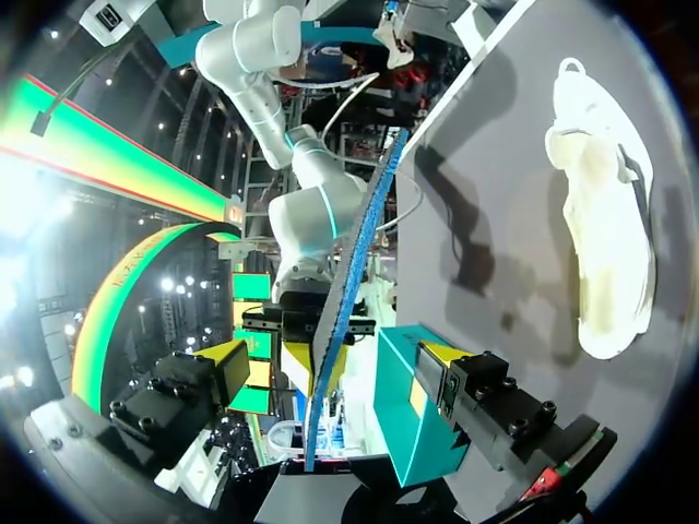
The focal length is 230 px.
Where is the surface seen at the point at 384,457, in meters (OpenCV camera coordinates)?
(0.380, 1.741, 1.471)

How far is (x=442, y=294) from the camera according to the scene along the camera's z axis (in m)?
0.55

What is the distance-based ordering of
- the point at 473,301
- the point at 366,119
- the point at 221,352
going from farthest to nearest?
the point at 366,119 → the point at 473,301 → the point at 221,352

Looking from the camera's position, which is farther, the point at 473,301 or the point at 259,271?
the point at 259,271

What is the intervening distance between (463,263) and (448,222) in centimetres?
12.3

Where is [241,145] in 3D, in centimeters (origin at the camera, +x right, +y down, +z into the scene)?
(-301.2, -348.2, 587.1)

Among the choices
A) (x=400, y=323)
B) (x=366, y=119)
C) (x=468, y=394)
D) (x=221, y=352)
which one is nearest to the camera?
(x=468, y=394)

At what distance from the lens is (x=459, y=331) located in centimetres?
46.0

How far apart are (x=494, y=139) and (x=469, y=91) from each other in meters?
0.15

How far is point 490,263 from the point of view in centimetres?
36.5

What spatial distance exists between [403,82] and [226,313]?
7123 millimetres

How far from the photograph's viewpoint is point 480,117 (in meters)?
0.34

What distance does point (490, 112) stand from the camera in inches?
11.98

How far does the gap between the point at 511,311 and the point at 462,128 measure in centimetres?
40.7

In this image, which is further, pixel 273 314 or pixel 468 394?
pixel 273 314

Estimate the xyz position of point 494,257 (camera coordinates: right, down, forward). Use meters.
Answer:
(0.277, -0.008, 0.356)

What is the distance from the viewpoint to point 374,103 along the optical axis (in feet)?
6.98

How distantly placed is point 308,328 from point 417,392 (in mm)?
605

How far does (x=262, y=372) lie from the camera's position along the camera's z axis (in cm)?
582.7

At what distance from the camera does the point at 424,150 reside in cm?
64.2

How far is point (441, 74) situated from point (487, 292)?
205.6 centimetres

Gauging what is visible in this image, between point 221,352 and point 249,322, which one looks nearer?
point 221,352

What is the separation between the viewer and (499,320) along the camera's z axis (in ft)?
1.08
